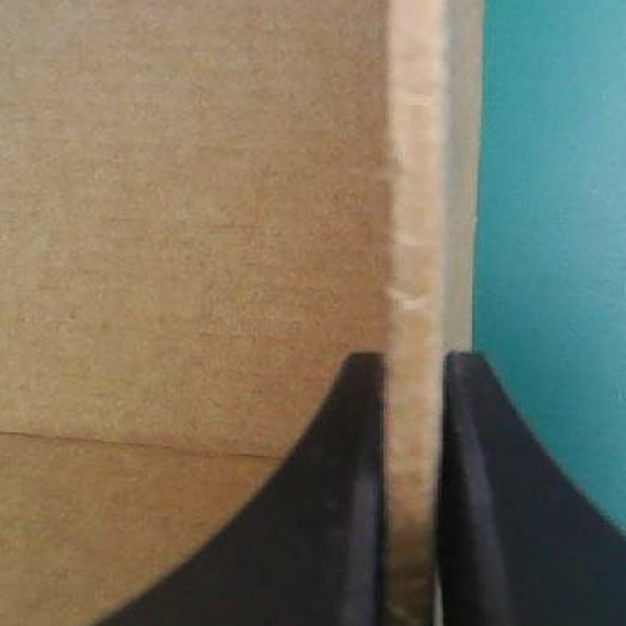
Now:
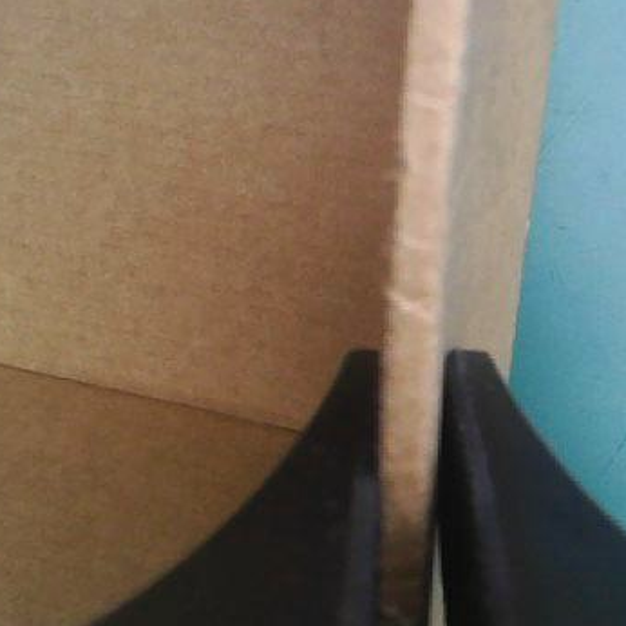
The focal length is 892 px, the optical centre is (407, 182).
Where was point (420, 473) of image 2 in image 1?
moved
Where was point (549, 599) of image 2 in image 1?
on the gripper
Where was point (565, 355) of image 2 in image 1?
[620, 446]
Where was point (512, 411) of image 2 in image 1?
on the gripper
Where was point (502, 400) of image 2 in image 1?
on the gripper
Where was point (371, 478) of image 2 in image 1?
on the gripper
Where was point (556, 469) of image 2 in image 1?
on the gripper
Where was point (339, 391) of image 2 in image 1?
on the gripper
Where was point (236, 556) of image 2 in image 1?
on the gripper
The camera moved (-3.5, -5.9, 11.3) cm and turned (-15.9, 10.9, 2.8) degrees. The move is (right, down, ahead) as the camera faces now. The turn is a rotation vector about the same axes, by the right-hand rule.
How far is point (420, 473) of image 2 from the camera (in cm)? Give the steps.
Match in image 1: it moved, so can't triangulate
Estimated depth ~ 9.8 cm
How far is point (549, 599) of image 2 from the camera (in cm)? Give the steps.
Match in image 1: it moves with the camera, so can't triangulate
Estimated depth ~ 6.7 cm
